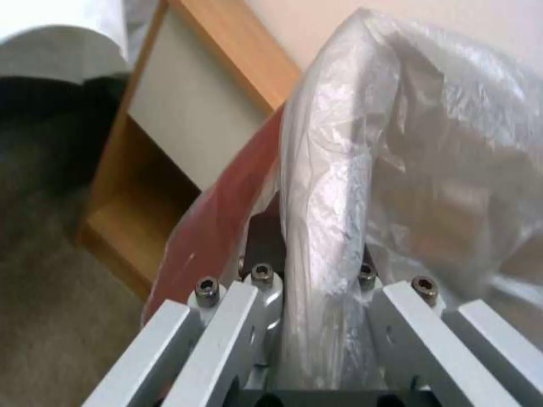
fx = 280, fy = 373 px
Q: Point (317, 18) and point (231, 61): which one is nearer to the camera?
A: point (231, 61)
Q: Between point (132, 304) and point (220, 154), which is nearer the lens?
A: point (220, 154)
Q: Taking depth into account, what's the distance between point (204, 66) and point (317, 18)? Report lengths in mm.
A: about 369 millimeters
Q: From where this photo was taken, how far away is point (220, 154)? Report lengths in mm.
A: about 418 millimeters
